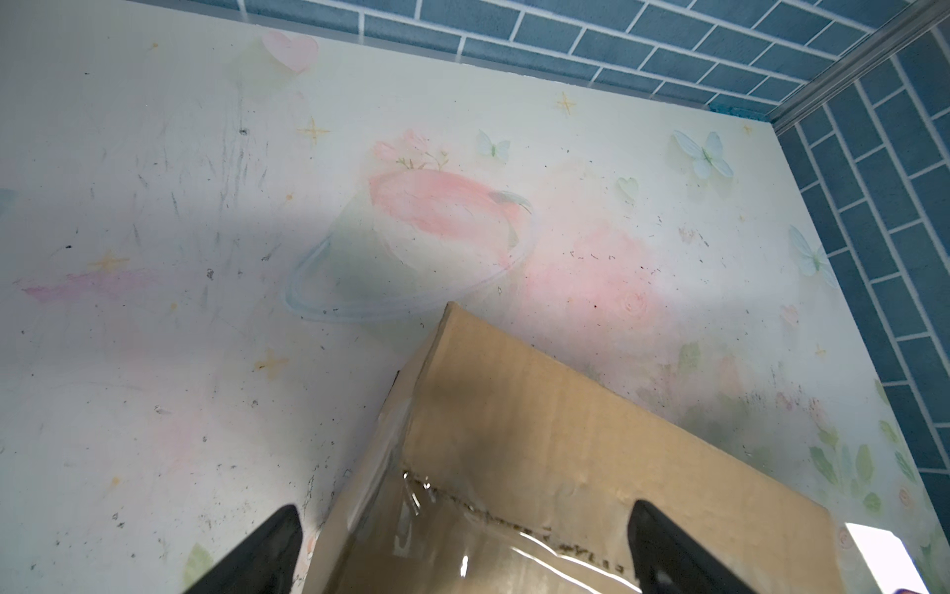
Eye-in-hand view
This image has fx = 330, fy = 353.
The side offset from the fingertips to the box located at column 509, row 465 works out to 19 mm right.
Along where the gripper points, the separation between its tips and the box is 29 mm.
